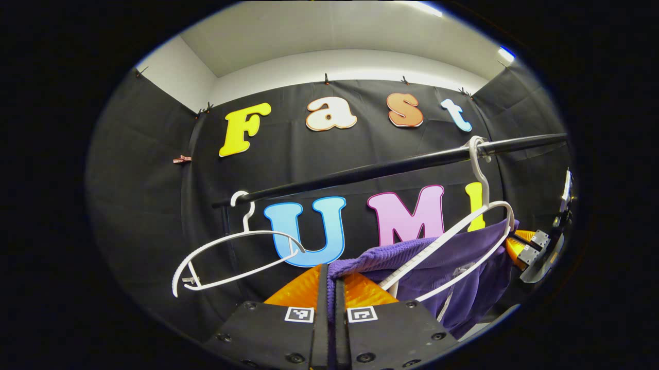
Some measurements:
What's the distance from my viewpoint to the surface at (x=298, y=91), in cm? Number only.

74.7

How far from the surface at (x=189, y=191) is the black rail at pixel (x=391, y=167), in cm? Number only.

93.7

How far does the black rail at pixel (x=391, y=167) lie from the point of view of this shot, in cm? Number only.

17.5

